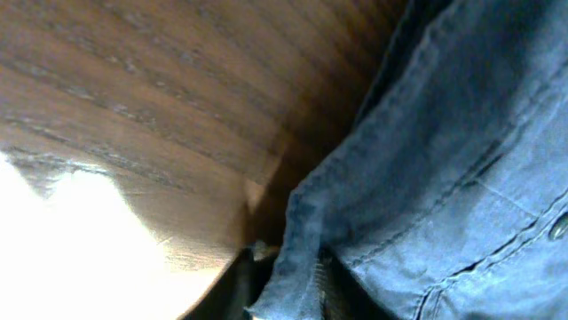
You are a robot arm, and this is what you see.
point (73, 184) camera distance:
6.3 cm
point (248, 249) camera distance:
9.1 cm
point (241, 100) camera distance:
6.7 cm
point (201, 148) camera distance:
7.0 cm
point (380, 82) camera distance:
7.8 cm
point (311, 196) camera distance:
9.0 cm
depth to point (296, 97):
7.2 cm
